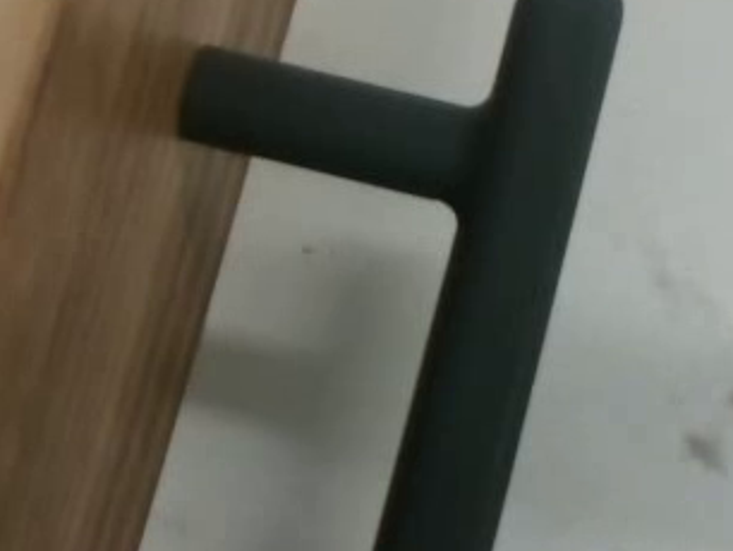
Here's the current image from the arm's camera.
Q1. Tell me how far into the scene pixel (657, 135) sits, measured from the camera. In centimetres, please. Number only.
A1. 26.7

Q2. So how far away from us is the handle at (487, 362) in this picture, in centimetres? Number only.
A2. 16.5

